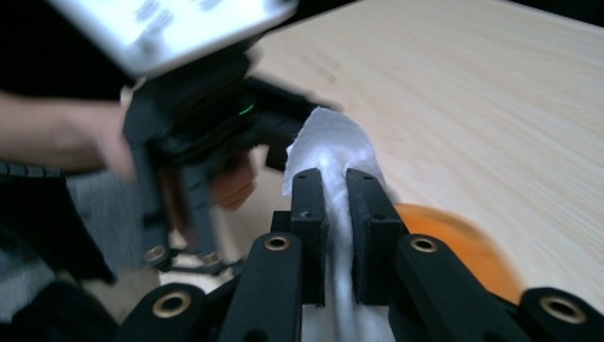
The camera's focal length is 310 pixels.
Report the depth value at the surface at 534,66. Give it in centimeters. 36.8 centimeters
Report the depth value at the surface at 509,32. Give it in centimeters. 42.8 centimeters
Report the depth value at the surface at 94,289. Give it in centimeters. 33.7 centimeters
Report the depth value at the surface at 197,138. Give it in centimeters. 14.2 centimeters
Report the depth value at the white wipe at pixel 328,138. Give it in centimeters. 13.8 centimeters
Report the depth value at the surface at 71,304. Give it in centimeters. 30.2 centimeters
